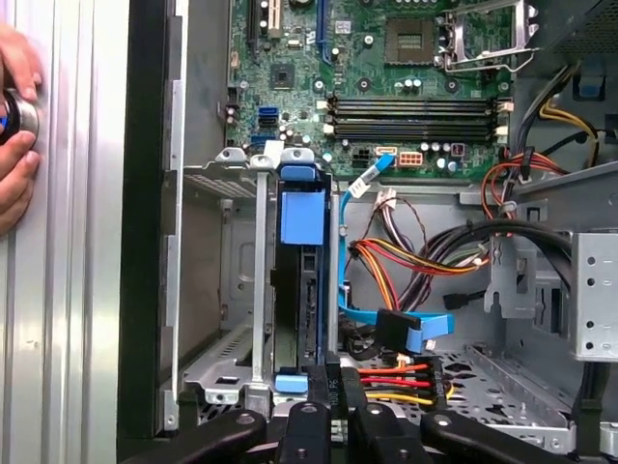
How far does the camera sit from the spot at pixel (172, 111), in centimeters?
Somewhere near 18.6 centimeters.
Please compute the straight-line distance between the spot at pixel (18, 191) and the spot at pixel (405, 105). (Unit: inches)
The distance is about 14.0 inches.
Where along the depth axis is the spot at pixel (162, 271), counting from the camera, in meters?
Maybe 0.183 meters.
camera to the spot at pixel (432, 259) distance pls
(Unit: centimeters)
I'd say 28.6 centimeters.
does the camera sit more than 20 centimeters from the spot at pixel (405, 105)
Yes.
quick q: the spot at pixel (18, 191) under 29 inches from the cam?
Yes.
